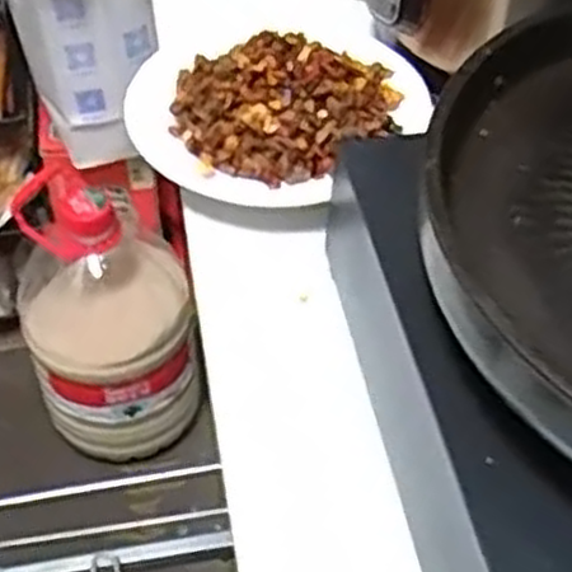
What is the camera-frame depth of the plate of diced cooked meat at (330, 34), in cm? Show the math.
Edges: (123, 111), (432, 111)
Actual size parallel to the image plane ≈ 21.1 cm
Size in the image = 432 − 123 = 309 px
Focal length ≈ 960 px
Depth = focal length × actual size / size in the image = 960 × 21.1 / 309 = 65.6 cm
